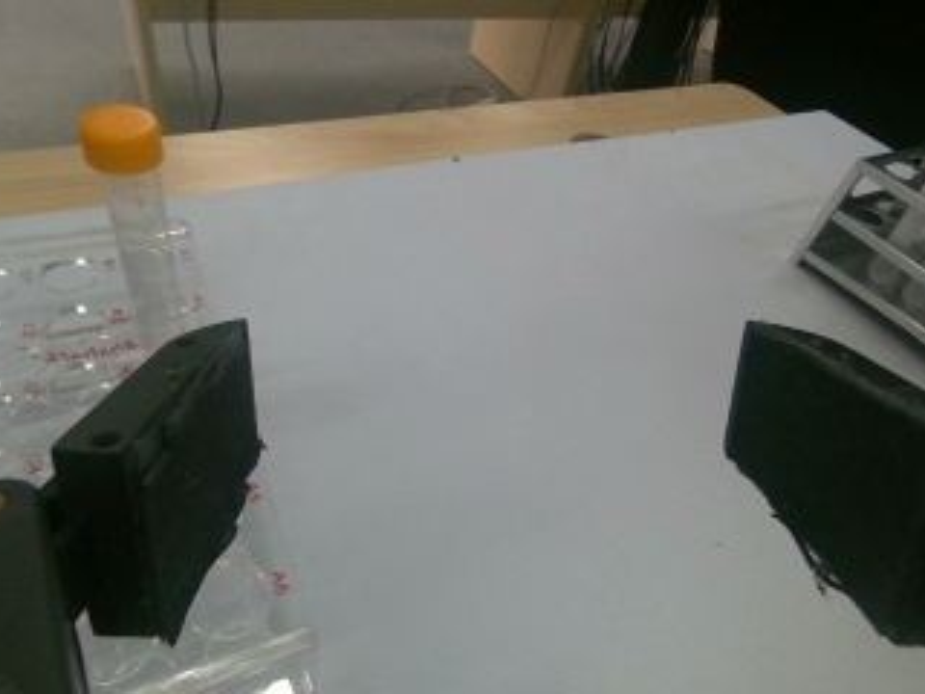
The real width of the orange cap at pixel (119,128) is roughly 0.02 m.
